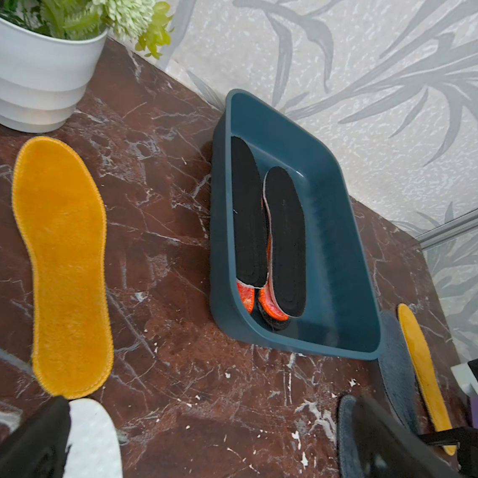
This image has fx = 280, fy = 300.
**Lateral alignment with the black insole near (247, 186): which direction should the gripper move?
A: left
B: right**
B

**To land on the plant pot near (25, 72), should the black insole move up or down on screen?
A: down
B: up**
B

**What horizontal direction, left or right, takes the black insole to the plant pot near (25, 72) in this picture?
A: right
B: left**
B

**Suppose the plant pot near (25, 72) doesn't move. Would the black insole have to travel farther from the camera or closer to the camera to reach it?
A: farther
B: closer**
B

